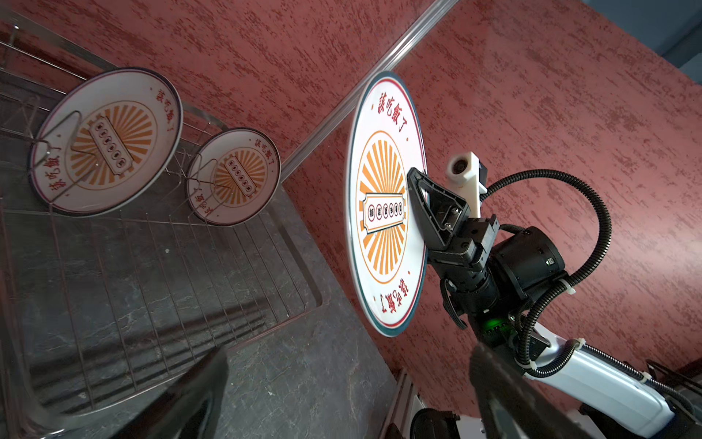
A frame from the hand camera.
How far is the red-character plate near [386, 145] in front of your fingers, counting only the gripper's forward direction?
135 millimetres.
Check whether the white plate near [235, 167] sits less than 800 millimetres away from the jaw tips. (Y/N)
Y.
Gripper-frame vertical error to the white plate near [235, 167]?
Down by 39 millimetres.
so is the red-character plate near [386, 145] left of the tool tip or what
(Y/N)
N.
